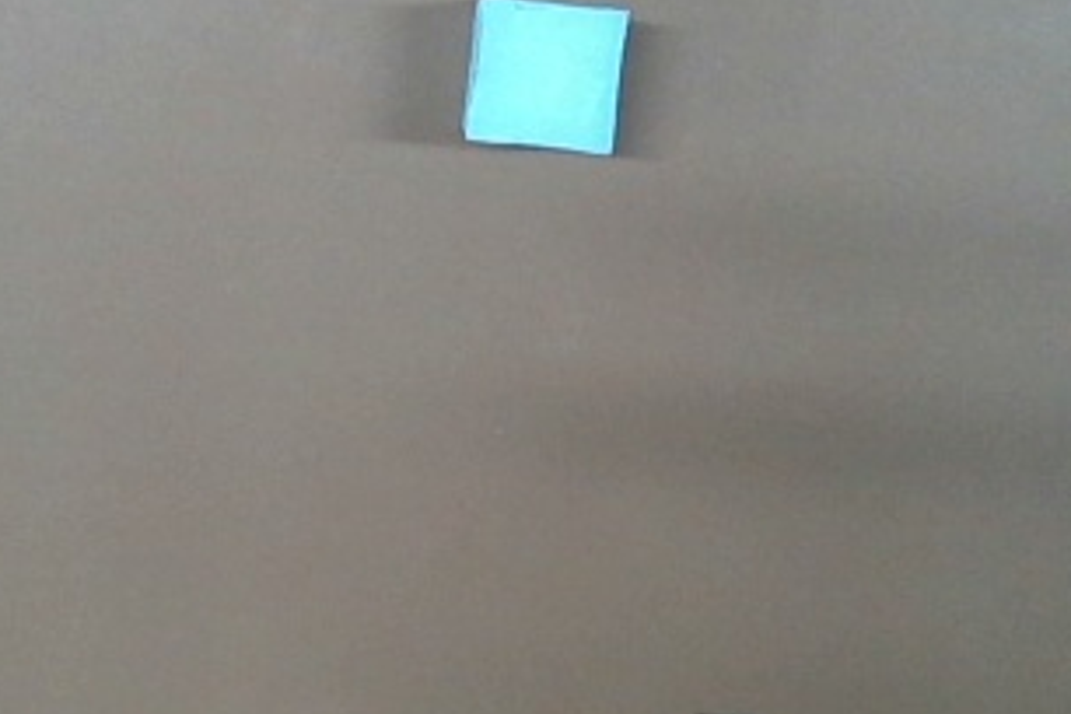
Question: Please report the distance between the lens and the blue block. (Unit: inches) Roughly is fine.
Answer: 22

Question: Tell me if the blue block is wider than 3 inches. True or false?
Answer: False

